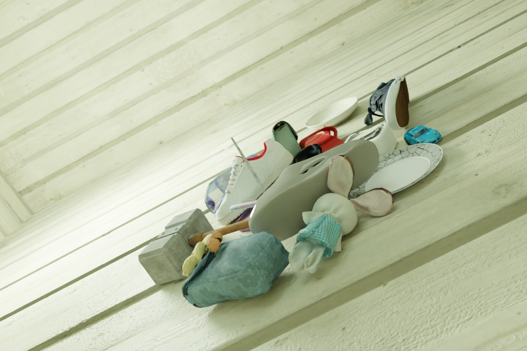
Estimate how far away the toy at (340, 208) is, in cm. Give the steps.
Edges: (377, 188), (308, 273)
Real size parallel to the image plane ~ 17.9 cm
Size in pixels = sqrt((377 - 308)**2 + (273 - 188)**2) = 109 px
Focal length ~ 480 px
Depth = focal length * real size / size in pixels = 480 * 17.9 / 109 = 78.8 cm
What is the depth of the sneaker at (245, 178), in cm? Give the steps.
Edges: (214, 216), (284, 147)
Real size parallel to the image plane ~ 23.3 cm
Size in pixels = sqrt((284 - 214)**2 + (216 - 147)**2) = 98 px
Depth = focal length * real size / size in pixels = 480 * 23.3 / 98 = 114.1 cm
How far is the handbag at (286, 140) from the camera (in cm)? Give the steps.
Edges: (274, 124), (300, 150)
Real size parallel to the image plane ~ 9.7 cm
Size in pixels = sqrt((300 - 274)**2 + (150 - 124)**2) = 37 px
Depth = focal length * real size / size in pixels = 480 * 9.7 / 37 = 125.8 cm
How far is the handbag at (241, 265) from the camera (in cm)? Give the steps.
Edges: (181, 288), (288, 261)
Real size parallel to the image plane ~ 18.2 cm
Size in pixels = sqrt((288 - 181)**2 + (288 - 261)**2) = 110 px
Depth = focal length * real size / size in pixels = 480 * 18.2 / 110 = 79.4 cm
